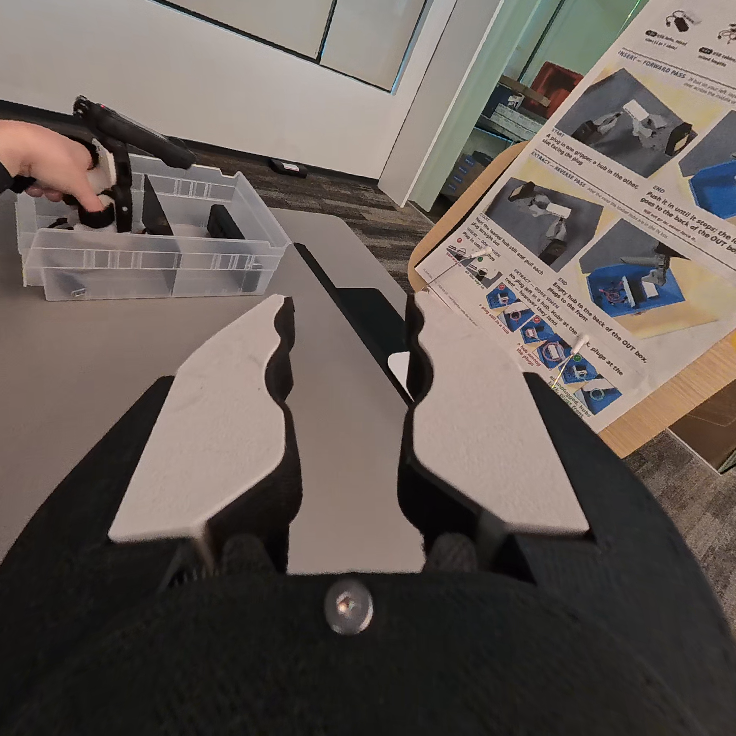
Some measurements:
Tell which is farther away: the bin at (x=194, y=272) or the grey table at (x=25, y=388).
(A) the grey table
(B) the bin
Answer: (B)
Tell which is farther away: the printed instruction sheet at (x=658, y=177) or the black hub at (x=226, y=222).
(A) the printed instruction sheet
(B) the black hub
Answer: (B)
Tell which is farther away: the surface at (x=446, y=425) or the surface at (x=215, y=322).
(A) the surface at (x=446, y=425)
(B) the surface at (x=215, y=322)
Answer: (B)
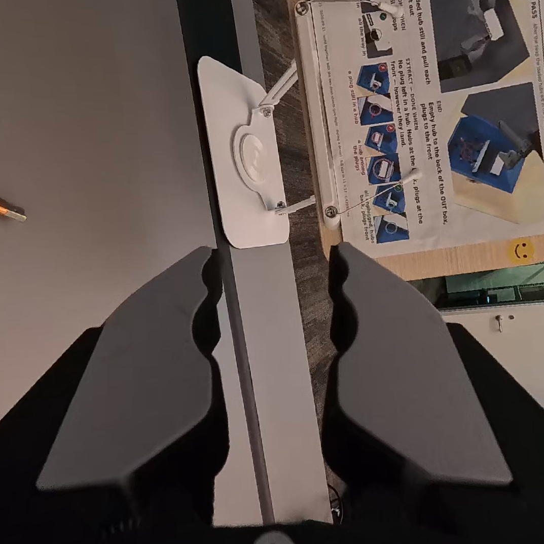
Tell which is farther away: the surface at (x=115, y=222) or the surface at (x=43, y=349).
(A) the surface at (x=43, y=349)
(B) the surface at (x=115, y=222)
Answer: (B)
Tell which is farther away: the surface at (x=18, y=31) or the surface at (x=527, y=293).
(A) the surface at (x=18, y=31)
(B) the surface at (x=527, y=293)
Answer: (B)
Tell which is farther away: the surface at (x=255, y=127) or the surface at (x=364, y=468).
(A) the surface at (x=364, y=468)
(B) the surface at (x=255, y=127)
Answer: (B)
